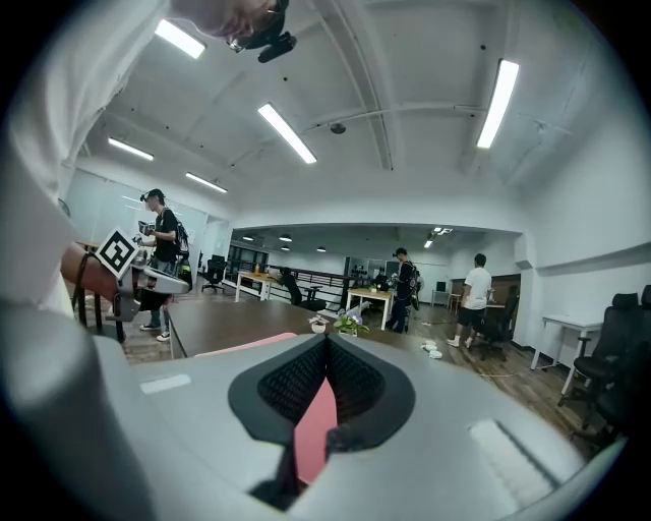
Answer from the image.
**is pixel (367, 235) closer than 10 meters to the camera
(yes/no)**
Yes

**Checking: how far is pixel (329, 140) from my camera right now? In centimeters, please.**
254.9

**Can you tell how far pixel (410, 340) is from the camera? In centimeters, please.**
63.5

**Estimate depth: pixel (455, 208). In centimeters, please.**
220.4

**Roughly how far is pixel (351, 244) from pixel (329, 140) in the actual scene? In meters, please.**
3.528

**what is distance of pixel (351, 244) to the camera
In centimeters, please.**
546.8

